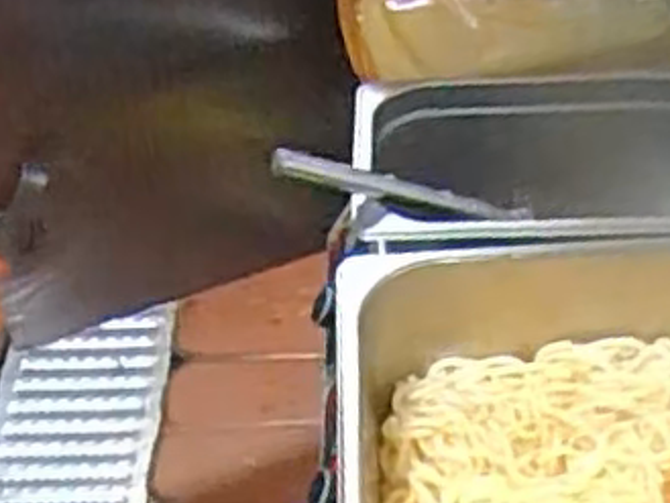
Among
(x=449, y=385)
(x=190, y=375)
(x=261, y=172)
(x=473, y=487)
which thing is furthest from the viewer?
(x=190, y=375)

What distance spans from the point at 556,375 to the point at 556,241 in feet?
0.294

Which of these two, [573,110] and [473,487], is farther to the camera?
[573,110]

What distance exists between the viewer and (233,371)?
2163mm

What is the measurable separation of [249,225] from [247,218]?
10mm

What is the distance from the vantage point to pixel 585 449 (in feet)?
2.412

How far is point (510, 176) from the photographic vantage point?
3.031ft

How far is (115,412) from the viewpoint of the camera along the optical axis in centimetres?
215.7

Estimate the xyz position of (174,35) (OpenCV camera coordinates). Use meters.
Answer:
(-0.260, -0.349, 2.003)

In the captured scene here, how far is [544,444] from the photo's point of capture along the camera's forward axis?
742mm

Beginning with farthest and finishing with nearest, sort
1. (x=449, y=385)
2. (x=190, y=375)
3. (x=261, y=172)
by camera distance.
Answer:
(x=190, y=375)
(x=261, y=172)
(x=449, y=385)

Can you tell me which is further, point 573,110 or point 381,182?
point 573,110

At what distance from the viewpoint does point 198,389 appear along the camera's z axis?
216.3 centimetres

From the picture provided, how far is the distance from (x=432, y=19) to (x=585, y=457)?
363mm

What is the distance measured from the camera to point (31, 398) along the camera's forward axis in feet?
7.133

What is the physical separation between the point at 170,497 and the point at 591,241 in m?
1.344

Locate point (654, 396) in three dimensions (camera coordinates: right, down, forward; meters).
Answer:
(0.199, 0.090, 0.753)

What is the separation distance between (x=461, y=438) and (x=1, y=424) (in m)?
1.558

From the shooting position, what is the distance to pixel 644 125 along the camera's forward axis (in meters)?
0.899

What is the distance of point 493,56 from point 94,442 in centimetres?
137.5

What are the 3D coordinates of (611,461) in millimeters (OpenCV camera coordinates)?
(166, 125, 723)

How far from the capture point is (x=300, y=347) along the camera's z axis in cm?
214.4

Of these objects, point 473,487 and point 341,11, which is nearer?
point 473,487
